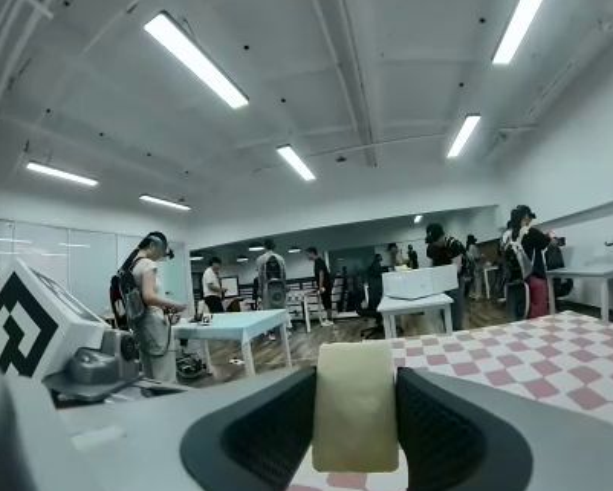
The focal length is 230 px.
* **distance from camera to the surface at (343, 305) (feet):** 15.7
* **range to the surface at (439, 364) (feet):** 1.9
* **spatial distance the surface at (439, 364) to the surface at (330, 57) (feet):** 10.3
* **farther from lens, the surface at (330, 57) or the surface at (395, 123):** surface at (395, 123)
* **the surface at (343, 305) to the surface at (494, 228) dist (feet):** 12.7
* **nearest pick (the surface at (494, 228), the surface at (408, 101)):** surface at (408, 101)
